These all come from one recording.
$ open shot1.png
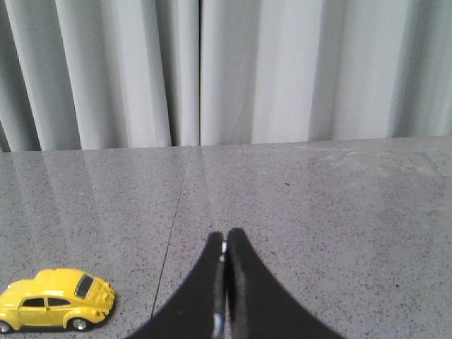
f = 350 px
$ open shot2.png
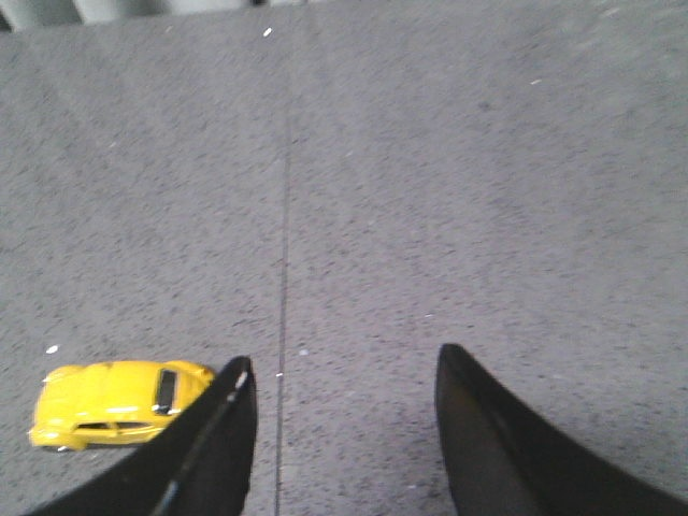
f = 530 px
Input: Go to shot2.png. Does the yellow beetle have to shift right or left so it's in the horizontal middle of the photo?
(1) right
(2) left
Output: (1) right
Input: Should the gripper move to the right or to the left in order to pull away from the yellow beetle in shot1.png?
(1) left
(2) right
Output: (2) right
